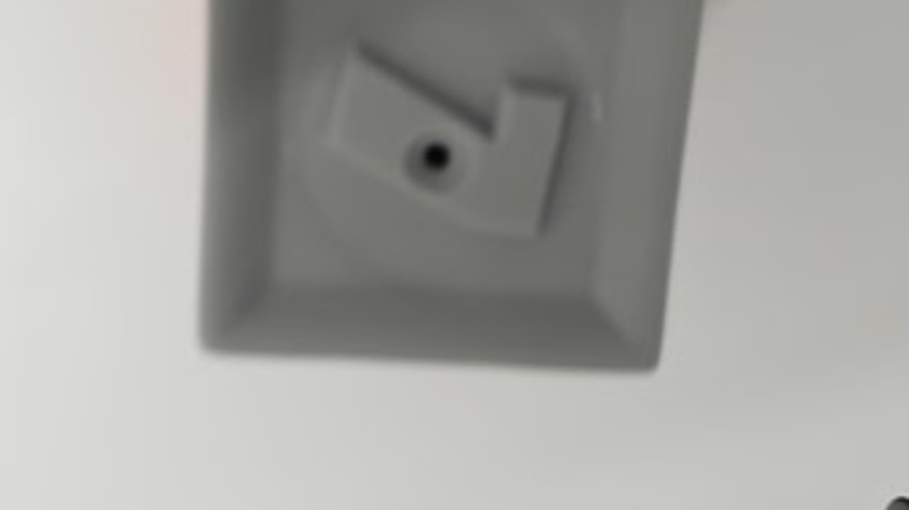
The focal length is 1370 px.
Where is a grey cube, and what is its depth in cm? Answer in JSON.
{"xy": [454, 39], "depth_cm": 15.3}
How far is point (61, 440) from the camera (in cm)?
28.3
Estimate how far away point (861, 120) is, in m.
0.262
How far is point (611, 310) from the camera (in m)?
0.161
